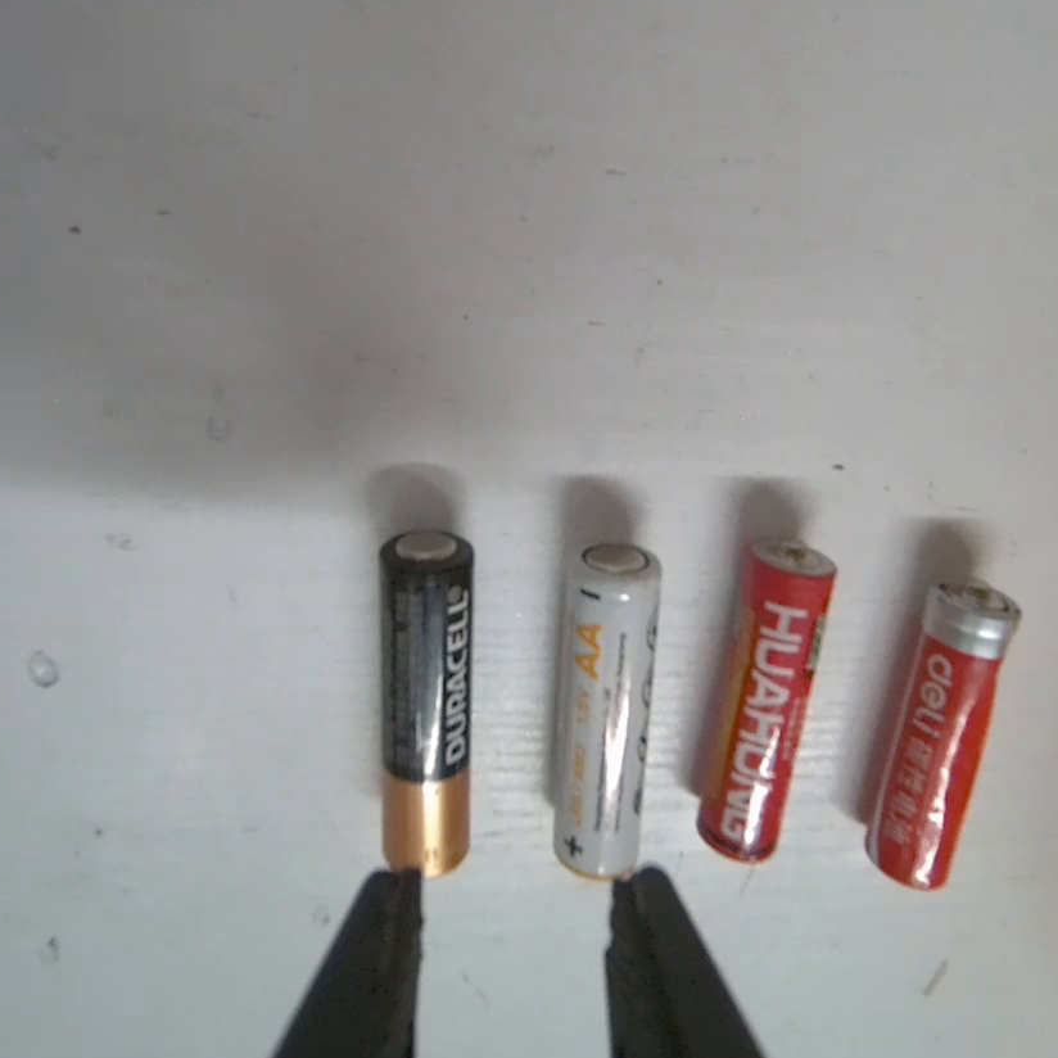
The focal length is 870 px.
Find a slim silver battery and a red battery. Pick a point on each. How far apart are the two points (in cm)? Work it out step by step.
Slim silver battery: at (615, 577), depth: about 12.4 cm
Red battery: at (786, 582), depth: about 12.7 cm
Offset in the image plane: about 2.5 cm
Depth offset = 12.7 - 12.4 = 0.3 cm
Straight-line distance = sqrt(offset in the image plane^2 + depth offset^2) = sqrt(2.5^2 + 0.3^2) = 2.5 cm
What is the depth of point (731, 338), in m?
0.13
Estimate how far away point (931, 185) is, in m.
0.13
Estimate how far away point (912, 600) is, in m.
0.14
